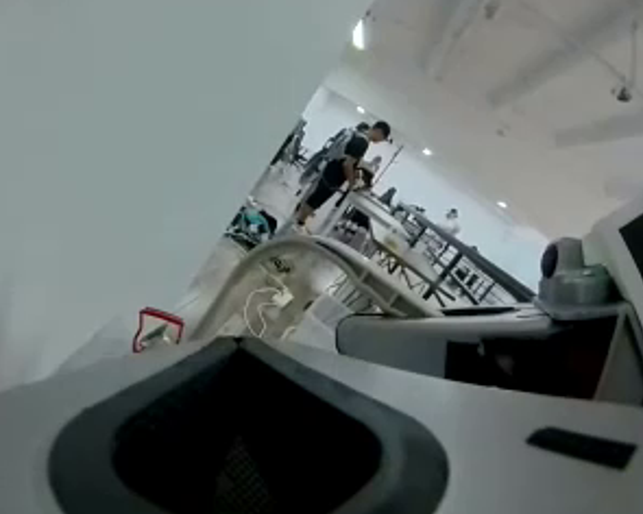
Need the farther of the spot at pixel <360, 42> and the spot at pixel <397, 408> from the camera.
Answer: the spot at pixel <360, 42>
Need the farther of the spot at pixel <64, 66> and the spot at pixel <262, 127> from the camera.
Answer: the spot at pixel <262, 127>
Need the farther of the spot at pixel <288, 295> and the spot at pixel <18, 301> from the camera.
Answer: the spot at pixel <288, 295>
